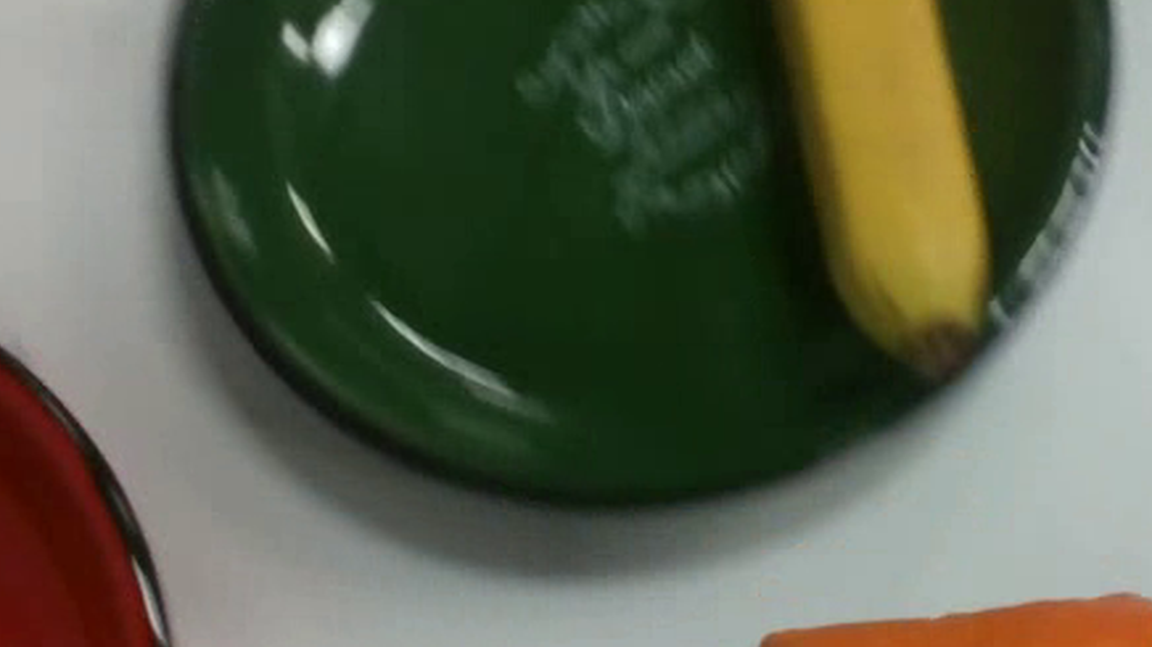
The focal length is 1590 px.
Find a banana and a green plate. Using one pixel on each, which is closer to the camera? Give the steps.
Banana: at (883, 141), depth ≈ 35.4 cm
Green plate: at (498, 199), depth ≈ 39.5 cm
Compare the depths: 35.4 < 39.5
Closer: banana
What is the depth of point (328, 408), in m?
0.365
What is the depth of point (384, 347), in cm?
38.0
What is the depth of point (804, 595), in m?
0.377
